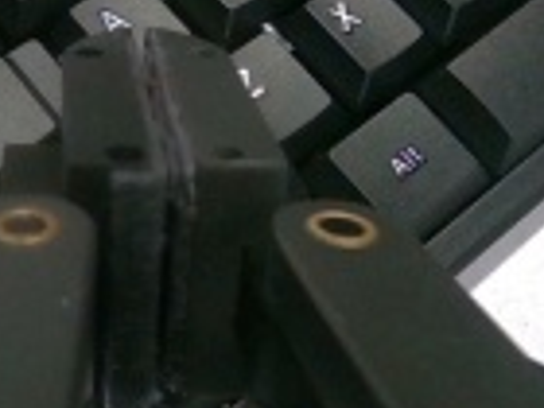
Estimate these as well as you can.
What depth does the camera see the spot at 386,273 at (mm)? 73 millimeters
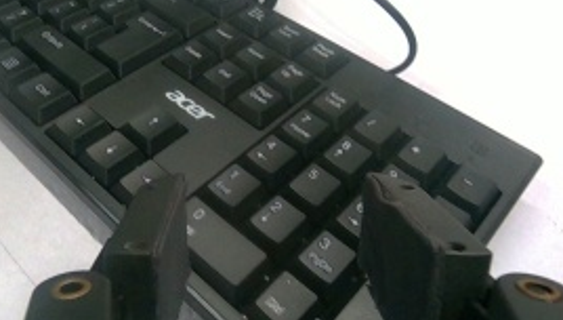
What depth does the camera see the spot at 97,198 at (mm)? 144 millimeters
